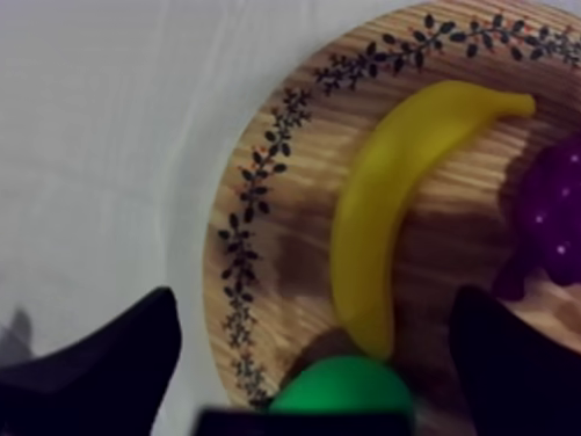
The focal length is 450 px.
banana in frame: yes
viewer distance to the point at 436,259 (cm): 21.6
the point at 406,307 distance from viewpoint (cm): 22.3
